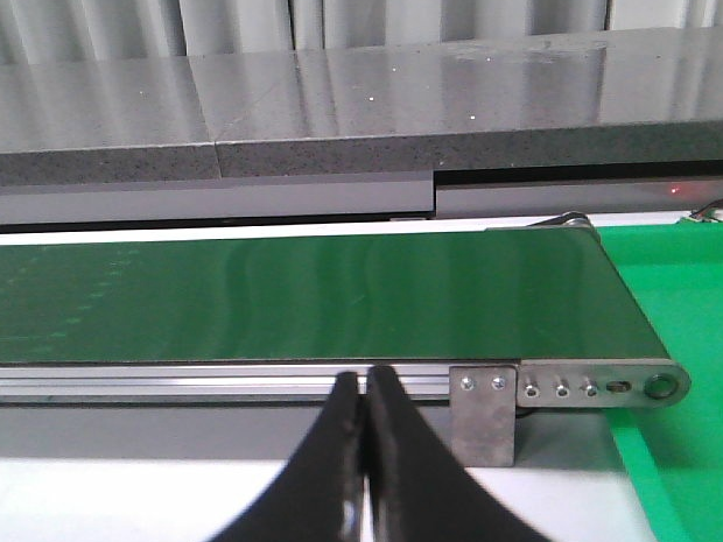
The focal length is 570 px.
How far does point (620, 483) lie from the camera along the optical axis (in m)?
0.31

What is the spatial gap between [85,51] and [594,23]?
1059 millimetres

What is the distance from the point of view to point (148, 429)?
36.9 centimetres

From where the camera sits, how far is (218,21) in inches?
46.11

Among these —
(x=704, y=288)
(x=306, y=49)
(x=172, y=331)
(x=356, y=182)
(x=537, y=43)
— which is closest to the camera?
(x=172, y=331)

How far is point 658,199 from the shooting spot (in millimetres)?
592

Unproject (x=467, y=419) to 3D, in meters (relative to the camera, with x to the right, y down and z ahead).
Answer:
(0.056, 0.079, 0.309)

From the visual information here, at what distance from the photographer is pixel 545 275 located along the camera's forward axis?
363mm

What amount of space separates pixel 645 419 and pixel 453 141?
31.6 centimetres

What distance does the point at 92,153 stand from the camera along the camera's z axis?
1.963ft

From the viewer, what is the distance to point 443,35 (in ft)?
3.73

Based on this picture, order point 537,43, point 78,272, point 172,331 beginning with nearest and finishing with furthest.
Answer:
1. point 172,331
2. point 78,272
3. point 537,43

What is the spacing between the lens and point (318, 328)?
32.9 cm

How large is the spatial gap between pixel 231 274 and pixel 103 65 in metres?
0.89

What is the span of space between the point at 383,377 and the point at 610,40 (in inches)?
41.81

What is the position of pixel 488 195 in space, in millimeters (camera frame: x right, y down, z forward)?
(134, -80, 605)

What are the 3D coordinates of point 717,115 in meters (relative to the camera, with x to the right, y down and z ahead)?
(0.337, -0.147, 0.546)

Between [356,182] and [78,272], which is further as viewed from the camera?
[356,182]

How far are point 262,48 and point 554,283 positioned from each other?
989 millimetres

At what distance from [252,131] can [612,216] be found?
0.39m

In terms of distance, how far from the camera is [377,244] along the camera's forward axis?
41.6 cm

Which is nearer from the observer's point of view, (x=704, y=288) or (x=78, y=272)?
(x=78, y=272)

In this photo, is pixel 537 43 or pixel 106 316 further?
pixel 537 43
